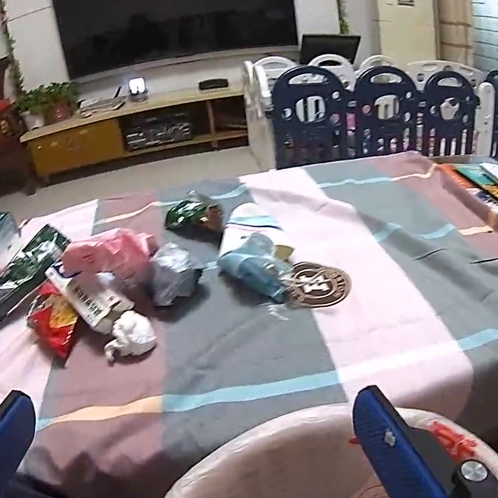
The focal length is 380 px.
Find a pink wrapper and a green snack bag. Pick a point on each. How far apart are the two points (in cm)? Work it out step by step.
Pink wrapper: pixel (120, 251), depth: about 37.7 cm
Green snack bag: pixel (23, 273), depth: about 45.3 cm
Offset in the image plane: about 14.6 cm
Depth offset = 45.3 - 37.7 = 7.6 cm
Straight-line distance = sqrt(offset in the image plane^2 + depth offset^2) = sqrt(14.6^2 + 7.6^2) = 16.5 cm
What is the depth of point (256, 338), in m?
0.368
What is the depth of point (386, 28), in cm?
199.0
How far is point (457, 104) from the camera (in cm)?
142.7
